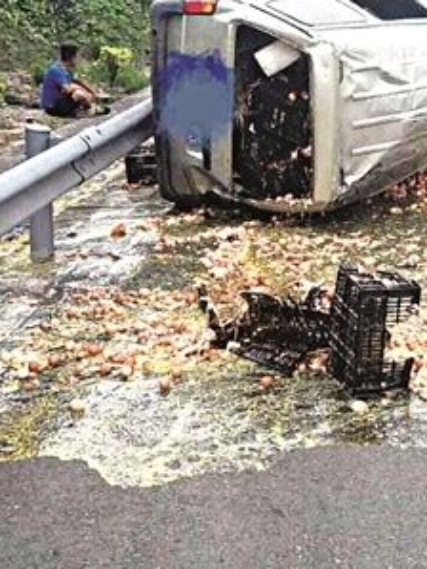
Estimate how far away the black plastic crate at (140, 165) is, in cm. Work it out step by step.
Opposite edges: (141, 146), (141, 184)
Actual size ≈ 33.7 cm
Size in pixels = 184 - 146 = 38 px
Focal length ≈ 930 px
Distance from the camera = focal length · actual size / size in pixels = 930 · 33.7 / 38 = 824.8 cm
